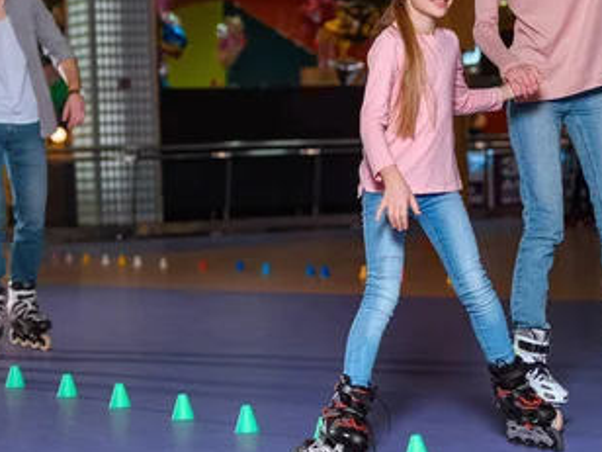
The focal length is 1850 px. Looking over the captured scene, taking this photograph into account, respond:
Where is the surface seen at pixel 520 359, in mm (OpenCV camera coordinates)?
(548, 331, 4598)

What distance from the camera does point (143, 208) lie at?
18537mm

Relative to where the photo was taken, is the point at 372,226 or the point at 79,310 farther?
the point at 79,310

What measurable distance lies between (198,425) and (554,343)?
6.13 ft

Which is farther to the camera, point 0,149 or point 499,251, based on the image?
point 499,251

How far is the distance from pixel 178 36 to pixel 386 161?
58.1 ft

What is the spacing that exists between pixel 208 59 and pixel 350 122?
6.28 m

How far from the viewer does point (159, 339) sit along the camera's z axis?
23.9 feet

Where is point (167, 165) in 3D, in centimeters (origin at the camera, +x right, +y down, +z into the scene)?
(-146, -66, 2027)

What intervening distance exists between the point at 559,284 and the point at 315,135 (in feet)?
41.9

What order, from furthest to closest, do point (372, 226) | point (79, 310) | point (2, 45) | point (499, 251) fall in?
1. point (499, 251)
2. point (79, 310)
3. point (2, 45)
4. point (372, 226)

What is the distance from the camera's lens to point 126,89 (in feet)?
61.0

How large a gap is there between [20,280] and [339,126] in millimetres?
14951

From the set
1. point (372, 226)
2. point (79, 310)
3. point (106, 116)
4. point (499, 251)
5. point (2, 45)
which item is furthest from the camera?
point (106, 116)

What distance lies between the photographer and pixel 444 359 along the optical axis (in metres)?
6.14

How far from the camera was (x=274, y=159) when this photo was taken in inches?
830

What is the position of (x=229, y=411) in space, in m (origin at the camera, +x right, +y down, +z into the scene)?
(-0.20, 0.52, 5.19)

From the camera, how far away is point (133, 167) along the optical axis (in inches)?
725

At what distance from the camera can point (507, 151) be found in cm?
1999

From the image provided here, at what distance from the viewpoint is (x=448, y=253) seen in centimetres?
439

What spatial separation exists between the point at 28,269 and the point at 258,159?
14.0 metres

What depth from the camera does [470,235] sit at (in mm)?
4388

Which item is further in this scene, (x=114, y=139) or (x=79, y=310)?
(x=114, y=139)
